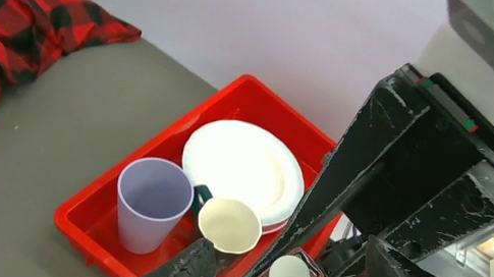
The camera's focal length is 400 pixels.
If the robot kept only the right half of the image, would the lilac cup at <155, 201> still be visible?
no
Which way should the lilac cup at <155, 201> be pushed to move it toward the nearest side edge of the photo, right or left?
left
